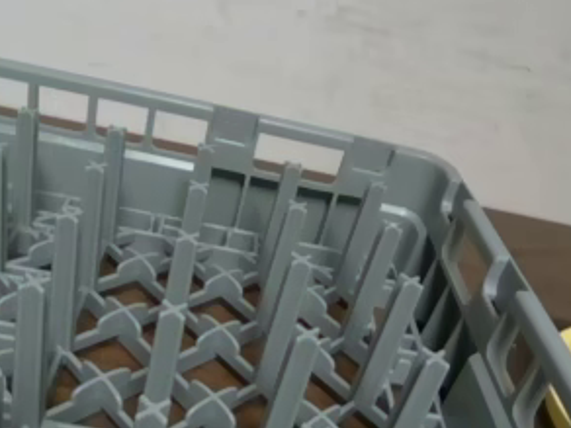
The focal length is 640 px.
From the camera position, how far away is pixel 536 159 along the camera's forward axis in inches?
25.14

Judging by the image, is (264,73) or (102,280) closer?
(102,280)

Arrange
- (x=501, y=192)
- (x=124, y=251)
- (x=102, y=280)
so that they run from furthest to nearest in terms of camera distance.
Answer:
(x=501, y=192)
(x=124, y=251)
(x=102, y=280)

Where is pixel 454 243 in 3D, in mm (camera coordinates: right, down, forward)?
(101, 18, 388)

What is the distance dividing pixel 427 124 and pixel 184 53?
237 millimetres

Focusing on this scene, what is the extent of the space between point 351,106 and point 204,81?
0.456ft

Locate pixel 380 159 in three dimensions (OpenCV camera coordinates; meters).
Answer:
(0.064, -0.037, 0.441)

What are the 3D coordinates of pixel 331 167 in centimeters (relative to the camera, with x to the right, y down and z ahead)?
(4.4, -4.5, 63.5)

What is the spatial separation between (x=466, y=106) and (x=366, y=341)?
31.0cm

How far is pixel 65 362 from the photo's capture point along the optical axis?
1.005 feet

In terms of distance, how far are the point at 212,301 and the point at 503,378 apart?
0.585 ft

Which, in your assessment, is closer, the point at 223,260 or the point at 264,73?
the point at 223,260

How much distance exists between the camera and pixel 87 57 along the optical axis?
58.0cm

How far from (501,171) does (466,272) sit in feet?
0.912

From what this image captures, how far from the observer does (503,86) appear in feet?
1.986

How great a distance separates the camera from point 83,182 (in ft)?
1.431

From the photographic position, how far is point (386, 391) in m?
0.343

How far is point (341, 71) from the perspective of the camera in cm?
59.4

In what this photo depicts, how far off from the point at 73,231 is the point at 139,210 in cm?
15.3

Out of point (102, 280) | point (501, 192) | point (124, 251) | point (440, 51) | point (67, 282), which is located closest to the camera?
point (67, 282)

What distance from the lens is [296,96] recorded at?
0.603 m

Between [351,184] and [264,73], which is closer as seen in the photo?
[351,184]

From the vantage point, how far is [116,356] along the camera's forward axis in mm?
332
